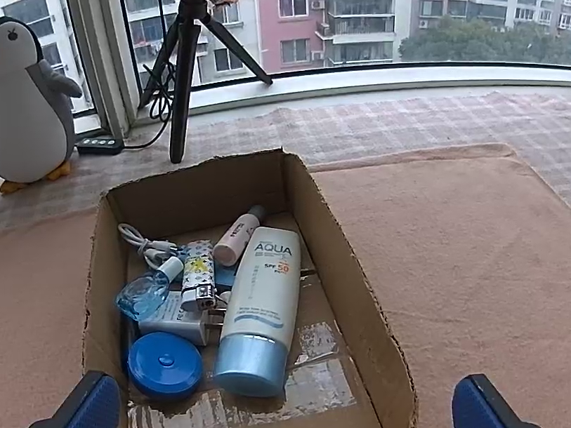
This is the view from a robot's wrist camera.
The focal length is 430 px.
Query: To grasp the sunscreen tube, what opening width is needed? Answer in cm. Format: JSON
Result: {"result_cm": 4.5}
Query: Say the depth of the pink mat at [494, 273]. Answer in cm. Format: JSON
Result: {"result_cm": 33.1}
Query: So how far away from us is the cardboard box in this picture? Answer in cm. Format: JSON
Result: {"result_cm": 23.4}
